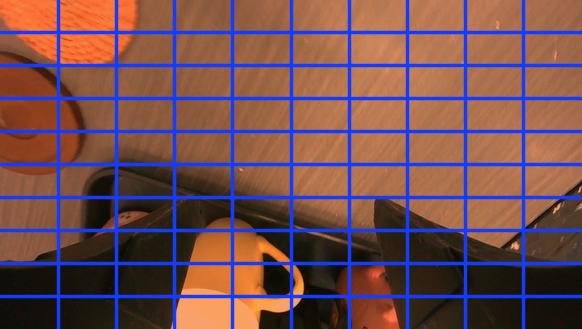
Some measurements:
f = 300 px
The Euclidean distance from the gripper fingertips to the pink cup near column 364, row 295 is 18.0 cm.
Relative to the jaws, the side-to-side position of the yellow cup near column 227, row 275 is 4.7 cm to the left.
